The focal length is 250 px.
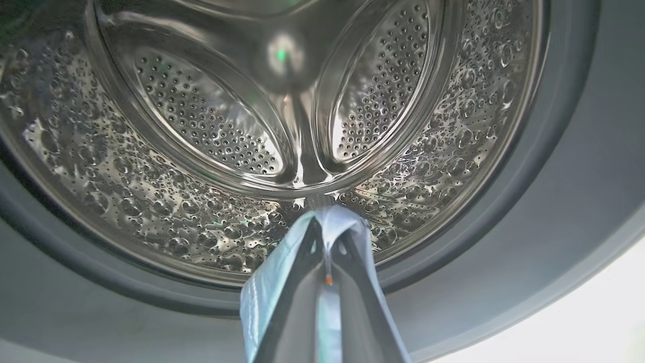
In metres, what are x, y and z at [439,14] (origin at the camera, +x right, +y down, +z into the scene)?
(0.162, -0.245, 0.333)

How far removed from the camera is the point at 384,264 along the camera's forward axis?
0.738 feet

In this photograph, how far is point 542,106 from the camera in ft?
0.460

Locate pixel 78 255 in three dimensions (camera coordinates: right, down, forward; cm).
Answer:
(-15.5, 4.1, 15.0)

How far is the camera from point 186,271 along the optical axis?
207mm

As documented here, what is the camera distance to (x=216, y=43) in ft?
1.068

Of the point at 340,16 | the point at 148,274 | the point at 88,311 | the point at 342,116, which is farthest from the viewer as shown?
the point at 342,116

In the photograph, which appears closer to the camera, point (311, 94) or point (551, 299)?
point (551, 299)

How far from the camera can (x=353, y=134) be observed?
43.4 cm

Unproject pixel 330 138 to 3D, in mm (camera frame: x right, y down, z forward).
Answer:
(15, -92, 428)

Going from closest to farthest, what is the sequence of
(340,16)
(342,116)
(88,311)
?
(88,311), (340,16), (342,116)

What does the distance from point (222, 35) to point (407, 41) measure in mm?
258

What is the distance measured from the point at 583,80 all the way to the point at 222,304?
0.268 metres

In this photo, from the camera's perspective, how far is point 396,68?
0.378m

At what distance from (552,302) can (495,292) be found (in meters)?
0.029

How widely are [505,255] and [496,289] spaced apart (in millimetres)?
23

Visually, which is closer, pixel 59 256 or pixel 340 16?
pixel 59 256

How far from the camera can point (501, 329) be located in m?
0.152

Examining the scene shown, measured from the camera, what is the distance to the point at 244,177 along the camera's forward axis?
1.481ft

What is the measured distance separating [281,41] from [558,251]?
34.8 centimetres

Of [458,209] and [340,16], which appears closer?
[458,209]

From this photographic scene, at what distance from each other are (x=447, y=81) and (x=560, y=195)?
271 mm

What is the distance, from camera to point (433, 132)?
1.187 feet
